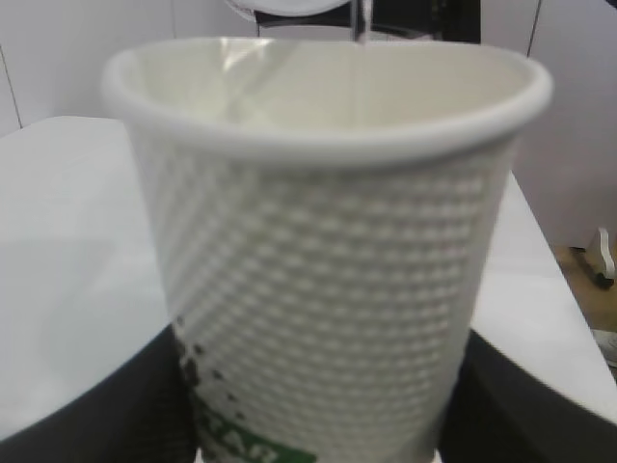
- farther from lens, the surface at (575, 49) or the surface at (523, 248): The surface at (575, 49).
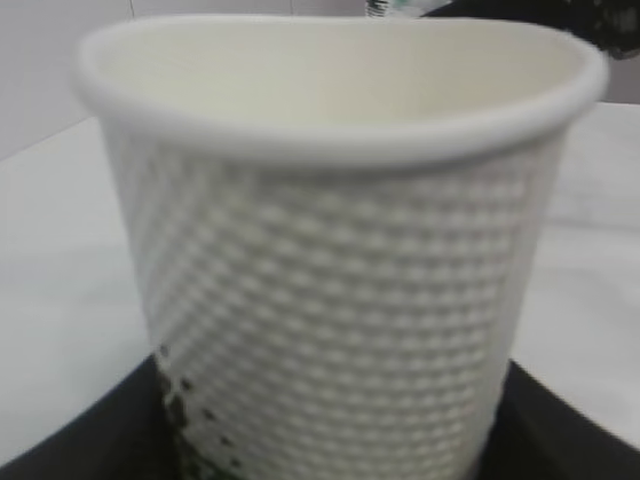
- farther from lens, the surface at (38, 459) or the surface at (532, 286): The surface at (532, 286).
